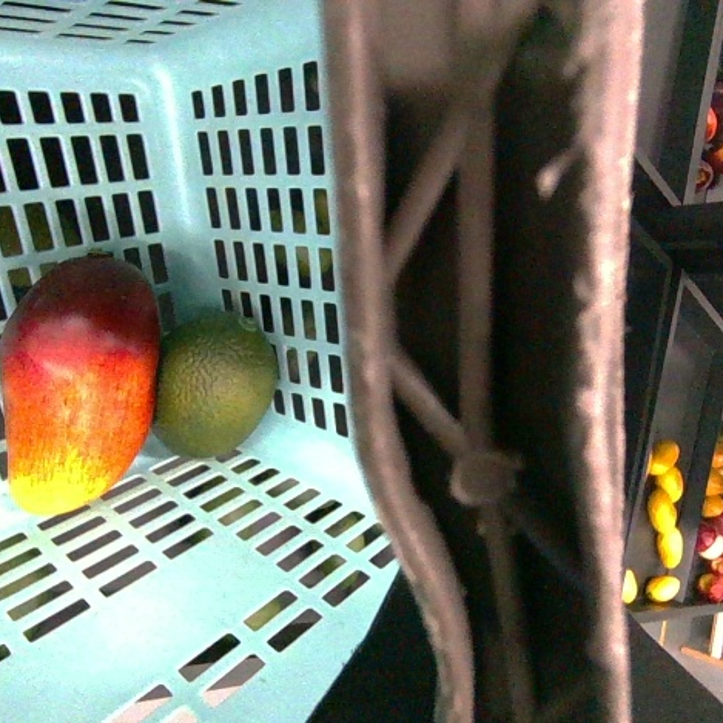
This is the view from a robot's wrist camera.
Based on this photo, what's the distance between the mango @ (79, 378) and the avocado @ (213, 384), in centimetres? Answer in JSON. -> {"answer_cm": 6.0}
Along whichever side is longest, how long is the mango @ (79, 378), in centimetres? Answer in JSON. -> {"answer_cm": 10.6}
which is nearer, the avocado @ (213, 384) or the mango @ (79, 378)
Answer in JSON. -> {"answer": "mango"}
